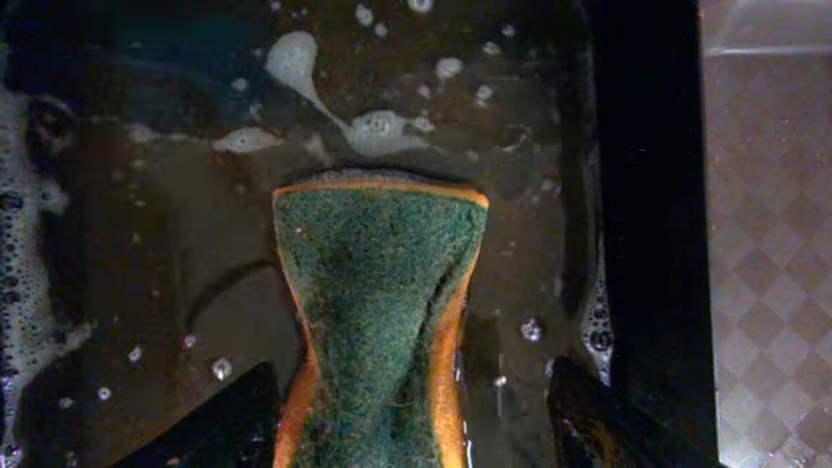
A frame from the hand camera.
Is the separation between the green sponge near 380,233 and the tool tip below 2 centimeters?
Nope

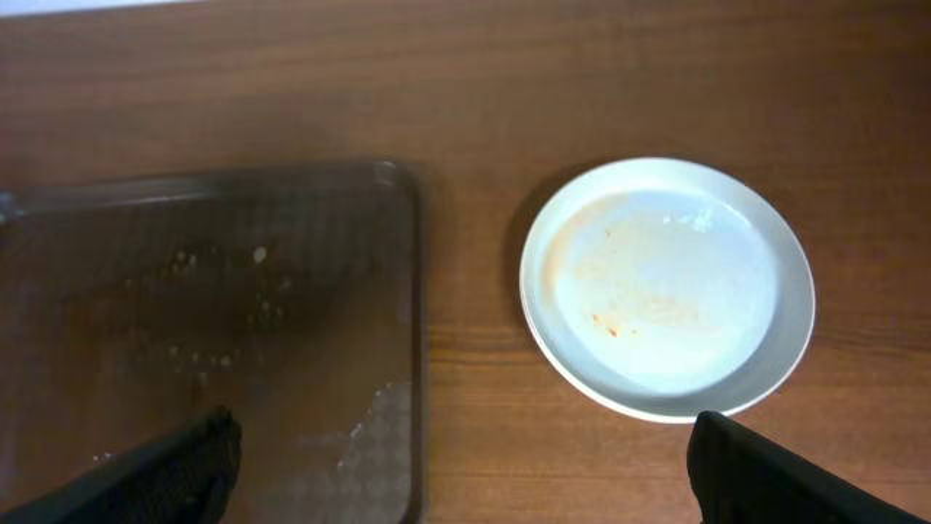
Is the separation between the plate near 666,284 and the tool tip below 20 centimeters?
Nope

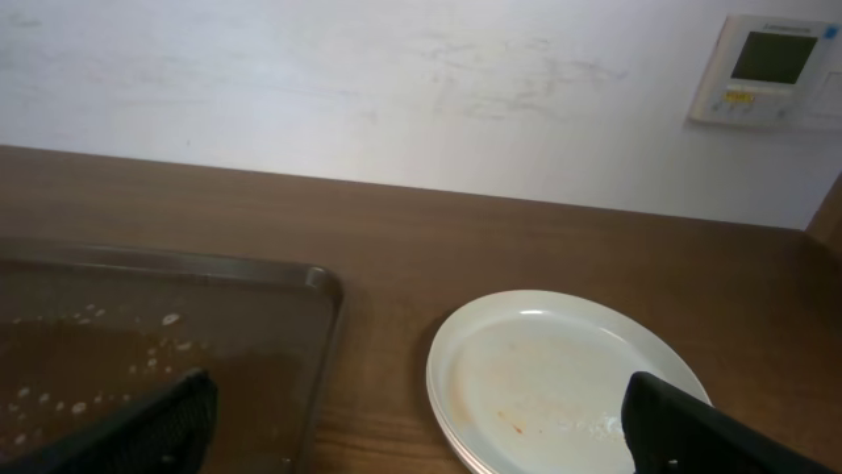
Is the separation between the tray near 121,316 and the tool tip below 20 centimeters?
Nope

